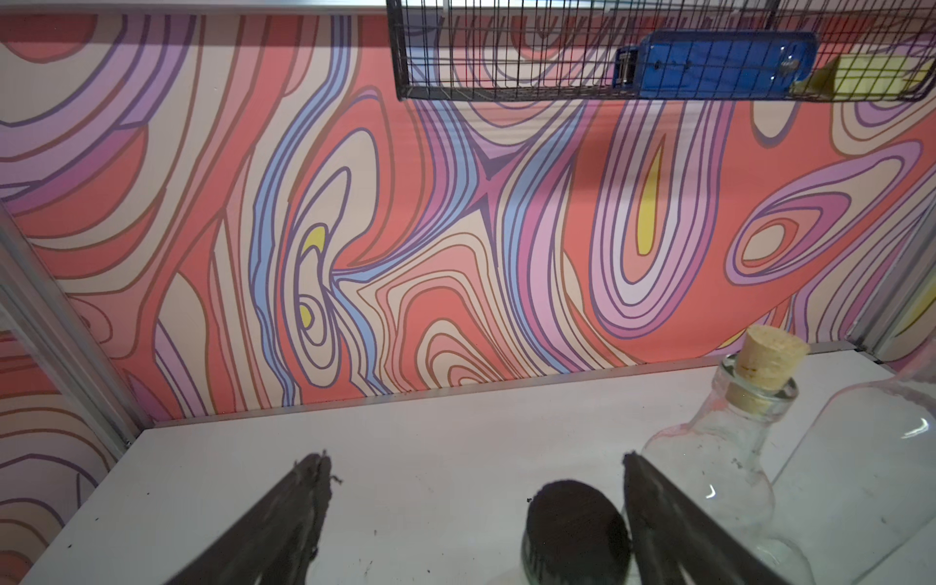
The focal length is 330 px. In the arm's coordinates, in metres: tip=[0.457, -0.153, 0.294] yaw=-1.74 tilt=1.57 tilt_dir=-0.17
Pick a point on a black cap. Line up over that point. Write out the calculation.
Black cap: pixel (575, 532)
Where the gripper would land: below the image
Error right in the image: about 0.029 m
Error up in the image: about -0.010 m (measured in the arm's xy plane; from this camera angle, the point appears above the landing spot)
Image right, in the arm's axes = (cos(yaw), sin(yaw)) = (cos(-1.74), sin(-1.74)) = (-0.168, -0.986)
Image up, in the arm's axes = (-sin(yaw), cos(yaw)) = (0.986, -0.168)
Move = error right * image right + error up * image up = 0.029 * (-0.168, -0.986) + (-0.010) * (0.986, -0.168) = (-0.015, -0.027) m
New position = tip + move = (0.457, -0.153) + (-0.015, -0.027) = (0.442, -0.180) m
Length of the move = sqrt((-0.015)^2 + (-0.027)^2) = 0.031 m
Lined up before moving (within 0.02 m)? 0.031 >= 0.02, so no
